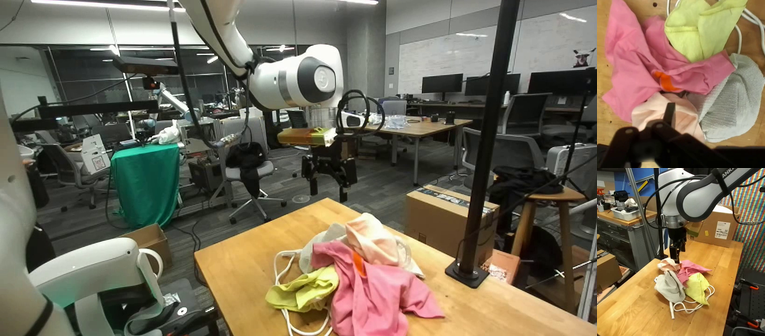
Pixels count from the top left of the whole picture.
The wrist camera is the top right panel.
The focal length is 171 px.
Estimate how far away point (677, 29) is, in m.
0.32
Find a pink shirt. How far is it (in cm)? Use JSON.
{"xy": [628, 74], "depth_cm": 32.2}
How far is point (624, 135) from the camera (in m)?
0.10
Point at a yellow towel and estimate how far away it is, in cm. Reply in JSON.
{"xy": [683, 34], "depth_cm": 32.0}
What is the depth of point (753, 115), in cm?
32.8
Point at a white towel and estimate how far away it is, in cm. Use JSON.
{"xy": [737, 100], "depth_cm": 30.9}
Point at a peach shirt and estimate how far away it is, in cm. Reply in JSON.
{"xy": [686, 116], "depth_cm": 27.7}
